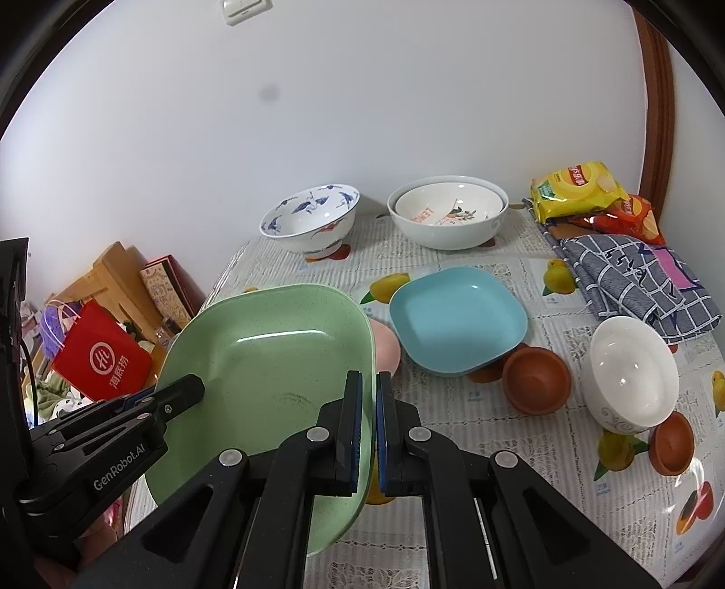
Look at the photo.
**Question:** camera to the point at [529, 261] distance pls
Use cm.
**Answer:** 35.6 cm.

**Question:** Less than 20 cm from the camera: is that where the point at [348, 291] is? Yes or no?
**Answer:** No.

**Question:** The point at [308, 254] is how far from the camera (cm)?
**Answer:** 44.9 cm.

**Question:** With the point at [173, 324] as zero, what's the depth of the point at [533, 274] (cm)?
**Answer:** -26.5 cm.

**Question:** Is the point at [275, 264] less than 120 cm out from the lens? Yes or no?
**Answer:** Yes.

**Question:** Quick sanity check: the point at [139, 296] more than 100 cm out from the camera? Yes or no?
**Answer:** No.

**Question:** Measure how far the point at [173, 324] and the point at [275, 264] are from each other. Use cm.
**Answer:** 37.9 cm.

